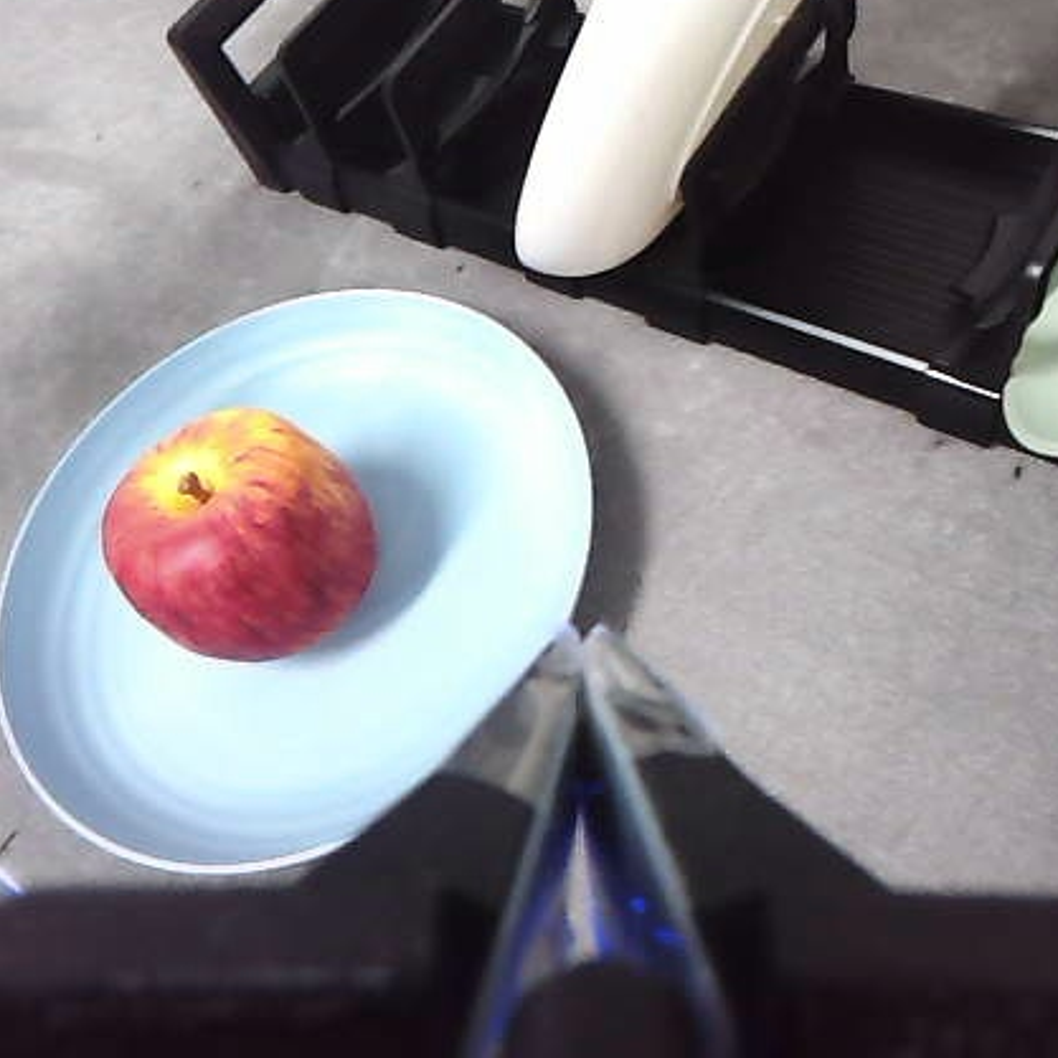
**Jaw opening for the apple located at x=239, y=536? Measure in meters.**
0.074

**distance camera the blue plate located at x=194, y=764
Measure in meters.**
0.352

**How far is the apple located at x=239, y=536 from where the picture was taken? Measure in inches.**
12.4

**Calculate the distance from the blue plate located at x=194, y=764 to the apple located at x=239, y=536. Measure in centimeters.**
8.5

